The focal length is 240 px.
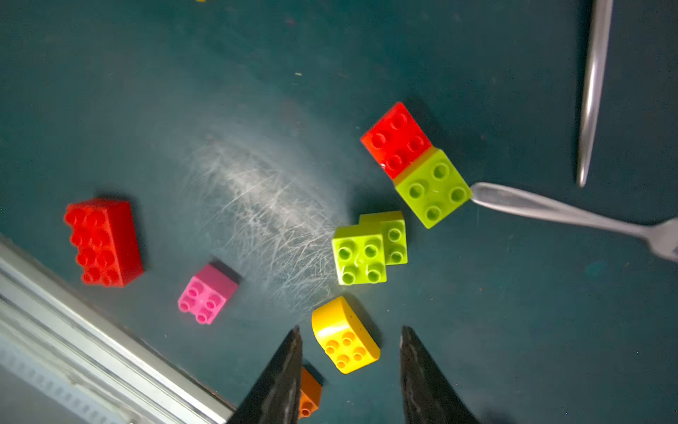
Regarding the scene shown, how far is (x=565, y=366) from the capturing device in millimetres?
201

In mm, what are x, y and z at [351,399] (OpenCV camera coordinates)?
(7, 176, 234)

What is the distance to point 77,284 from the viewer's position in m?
0.225

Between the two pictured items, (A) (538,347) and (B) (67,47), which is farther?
(A) (538,347)

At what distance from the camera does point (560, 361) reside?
0.200 meters

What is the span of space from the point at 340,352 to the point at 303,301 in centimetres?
4.8

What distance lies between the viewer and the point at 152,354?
0.245m

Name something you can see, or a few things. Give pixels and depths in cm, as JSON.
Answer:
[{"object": "small orange brick", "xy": [309, 394], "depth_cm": 21.5}, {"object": "glossy yellow round-topped plastic brick", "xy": [345, 336], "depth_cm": 18.7}, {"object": "shiny metal fork", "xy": [549, 211], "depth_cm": 16.4}, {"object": "pink square brick", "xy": [205, 294], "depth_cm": 19.1}, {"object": "red square four-stud brick", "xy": [396, 138], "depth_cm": 14.1}, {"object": "long red eight-stud brick", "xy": [105, 242], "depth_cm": 18.4}]

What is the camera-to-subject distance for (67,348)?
0.811 feet

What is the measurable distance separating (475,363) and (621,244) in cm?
13.7

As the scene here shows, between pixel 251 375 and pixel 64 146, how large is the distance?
242mm

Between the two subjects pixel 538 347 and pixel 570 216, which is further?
pixel 538 347

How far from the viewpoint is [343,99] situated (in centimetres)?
15.8

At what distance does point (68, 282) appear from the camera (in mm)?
225

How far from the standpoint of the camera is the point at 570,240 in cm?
17.1

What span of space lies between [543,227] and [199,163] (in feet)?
0.838

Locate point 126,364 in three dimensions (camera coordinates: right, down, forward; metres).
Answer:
(-0.227, 0.152, 0.248)

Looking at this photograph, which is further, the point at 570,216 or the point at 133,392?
the point at 133,392
